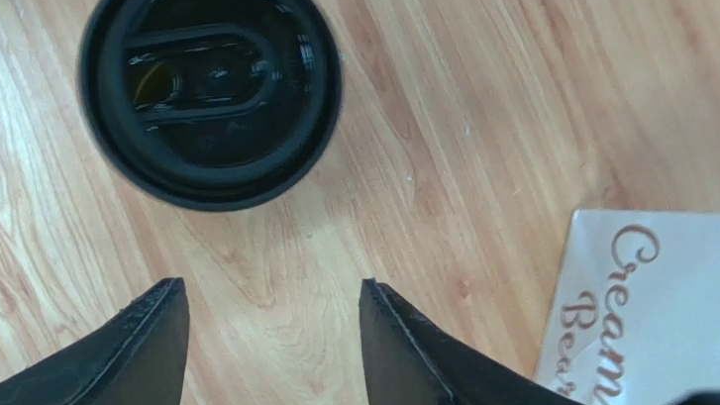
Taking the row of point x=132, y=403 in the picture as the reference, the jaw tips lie above it.
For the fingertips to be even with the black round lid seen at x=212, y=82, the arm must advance 8.0 centimetres.
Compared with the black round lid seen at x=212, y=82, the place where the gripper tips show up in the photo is lower.
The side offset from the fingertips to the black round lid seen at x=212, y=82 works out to 2.0 centimetres to the left.
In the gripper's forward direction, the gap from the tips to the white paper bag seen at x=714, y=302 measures 4.8 centimetres.
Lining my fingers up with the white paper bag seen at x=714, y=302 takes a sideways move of 16.6 centimetres to the right.
